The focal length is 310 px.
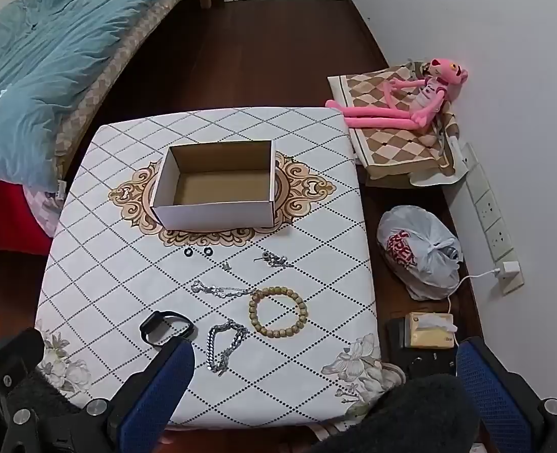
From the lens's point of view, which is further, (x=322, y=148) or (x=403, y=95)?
(x=403, y=95)

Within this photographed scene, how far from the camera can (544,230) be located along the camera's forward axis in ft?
1.596

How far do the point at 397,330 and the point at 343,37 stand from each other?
1.715m

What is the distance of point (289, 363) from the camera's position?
1.258ft

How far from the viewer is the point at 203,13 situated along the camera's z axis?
1.934m

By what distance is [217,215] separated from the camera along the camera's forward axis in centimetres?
45.0

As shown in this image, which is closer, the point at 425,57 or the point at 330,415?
the point at 330,415

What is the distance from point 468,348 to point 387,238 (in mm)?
773

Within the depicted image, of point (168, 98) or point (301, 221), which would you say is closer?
point (301, 221)

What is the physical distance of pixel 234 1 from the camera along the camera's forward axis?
2.053 m

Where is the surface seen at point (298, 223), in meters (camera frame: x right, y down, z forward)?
(0.031, -0.004, 0.488)

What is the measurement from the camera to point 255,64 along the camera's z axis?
4.903 ft

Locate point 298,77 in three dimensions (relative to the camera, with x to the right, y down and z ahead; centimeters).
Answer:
(7.6, -73.4, 142.1)

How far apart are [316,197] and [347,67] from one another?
4.214 feet

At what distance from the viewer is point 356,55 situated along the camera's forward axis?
5.096 feet

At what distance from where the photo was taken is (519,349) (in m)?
0.545

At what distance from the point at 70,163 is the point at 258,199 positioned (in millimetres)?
627
